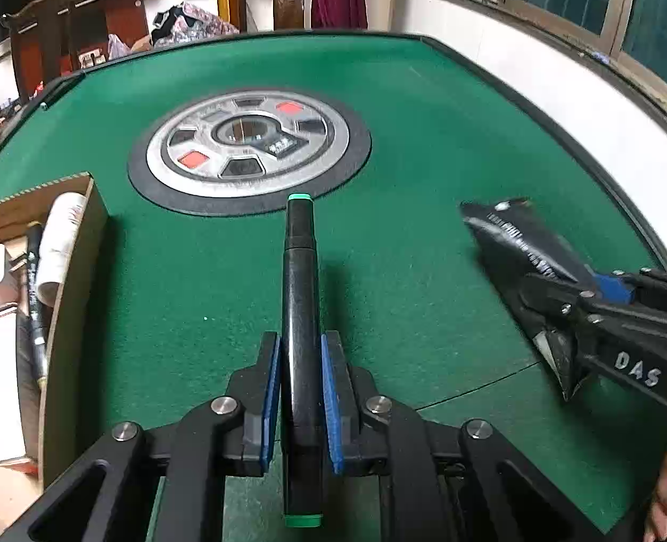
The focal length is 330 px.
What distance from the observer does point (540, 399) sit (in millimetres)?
154

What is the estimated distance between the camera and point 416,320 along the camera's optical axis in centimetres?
18.1

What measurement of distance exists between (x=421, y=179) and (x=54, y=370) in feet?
0.932

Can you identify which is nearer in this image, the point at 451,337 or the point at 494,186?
the point at 451,337

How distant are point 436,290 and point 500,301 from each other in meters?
0.046

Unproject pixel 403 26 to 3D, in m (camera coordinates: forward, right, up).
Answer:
(1.664, 0.503, 1.568)

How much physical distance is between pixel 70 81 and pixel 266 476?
0.703 m

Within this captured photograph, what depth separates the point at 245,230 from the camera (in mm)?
210

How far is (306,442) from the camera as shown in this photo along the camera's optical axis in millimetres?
99

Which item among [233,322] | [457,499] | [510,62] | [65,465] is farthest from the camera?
[510,62]

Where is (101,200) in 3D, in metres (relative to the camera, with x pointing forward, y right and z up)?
(0.191, -0.168, 0.050)

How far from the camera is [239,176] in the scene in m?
0.241

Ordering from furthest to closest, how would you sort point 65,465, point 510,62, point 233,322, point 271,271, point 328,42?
point 510,62 > point 328,42 > point 271,271 > point 233,322 > point 65,465

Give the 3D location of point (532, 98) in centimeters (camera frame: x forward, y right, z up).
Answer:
(102.3, 83.4, 68.0)

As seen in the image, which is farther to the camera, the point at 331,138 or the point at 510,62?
the point at 510,62

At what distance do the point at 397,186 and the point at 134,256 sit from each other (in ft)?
0.663

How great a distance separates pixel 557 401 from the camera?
6.00 inches

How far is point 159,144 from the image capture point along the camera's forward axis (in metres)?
0.268

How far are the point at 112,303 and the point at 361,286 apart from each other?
0.153 meters

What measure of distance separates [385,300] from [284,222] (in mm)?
85

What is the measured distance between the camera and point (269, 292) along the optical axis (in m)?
0.184

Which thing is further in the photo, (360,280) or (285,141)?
(285,141)

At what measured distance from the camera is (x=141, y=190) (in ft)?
0.748
